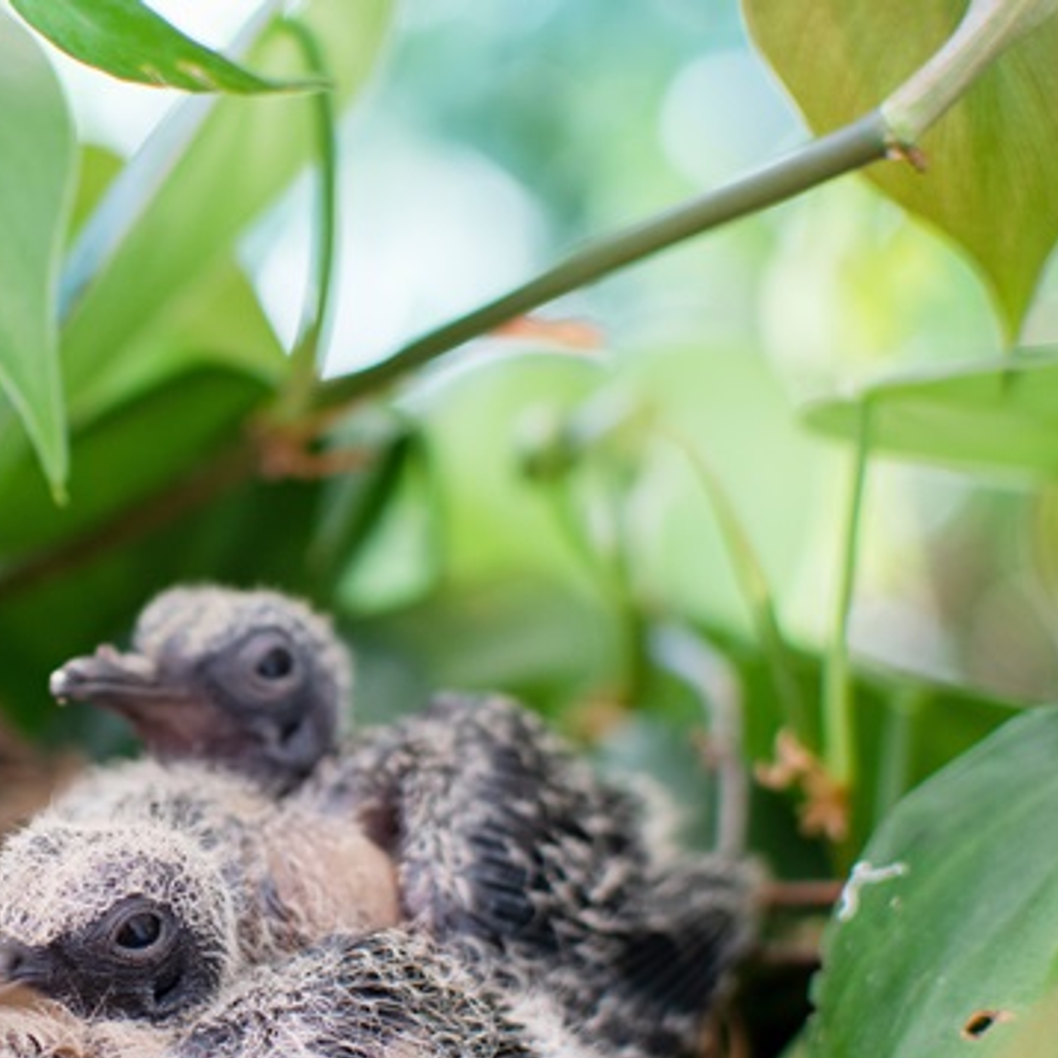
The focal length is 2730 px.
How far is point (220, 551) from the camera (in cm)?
55.6
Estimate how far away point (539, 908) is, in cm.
44.0
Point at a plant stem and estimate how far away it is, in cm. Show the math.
Position in the image: (628, 249)
Edge pixels: (314, 403), (882, 131)
Apparent span = √((882 - 314)² + (403 - 131)²) = 630 px
Actual span ≈ 9.4 cm
Distance = focal length · actual span / apparent span = 2730 · 9.4 / 630 = 40.7 cm
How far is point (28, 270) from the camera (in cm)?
35.4
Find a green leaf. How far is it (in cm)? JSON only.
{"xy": [1047, 964], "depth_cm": 36.2}
